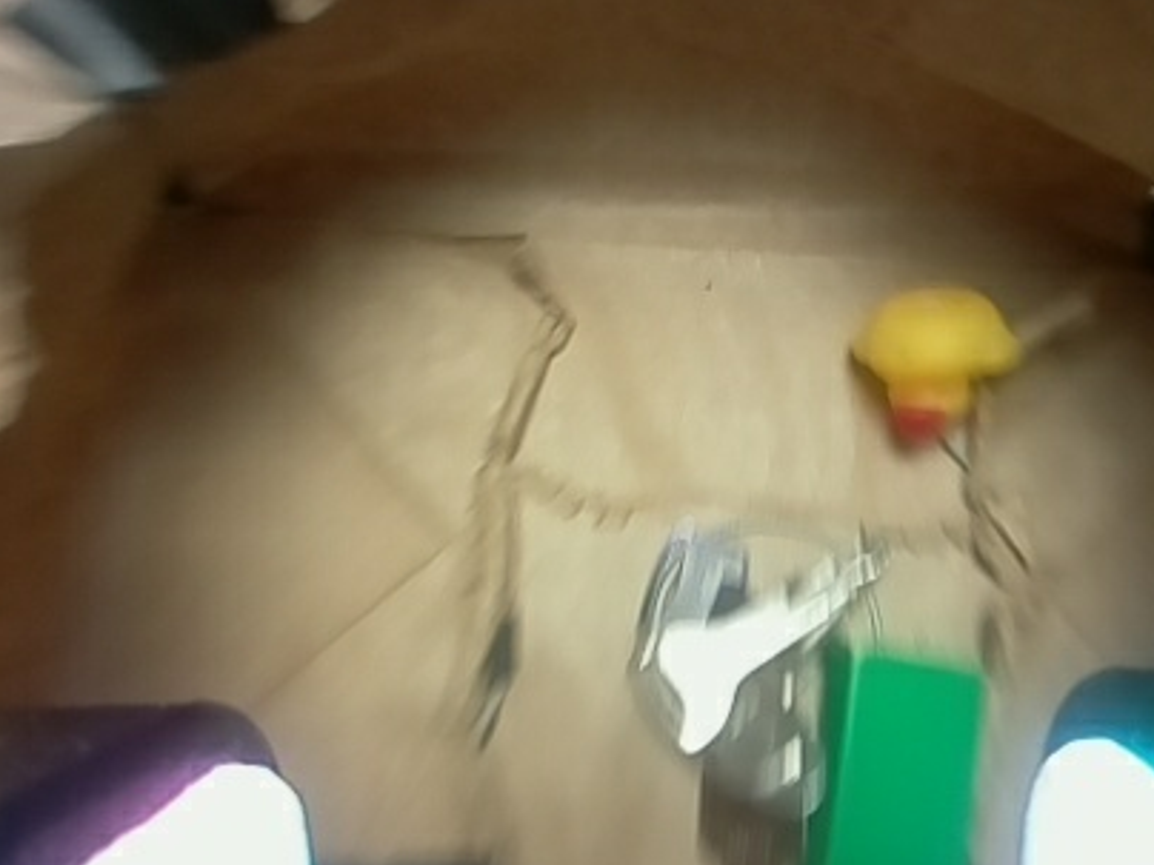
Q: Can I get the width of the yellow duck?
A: ~1.2 inches.
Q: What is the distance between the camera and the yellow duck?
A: ~7.9 inches.
